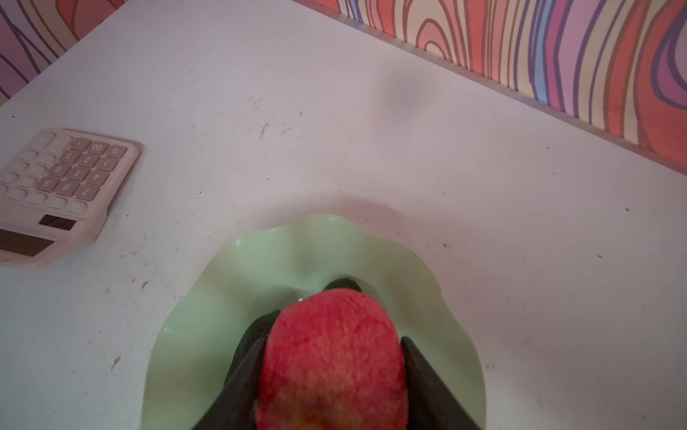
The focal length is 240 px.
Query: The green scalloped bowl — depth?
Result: about 8.6 in
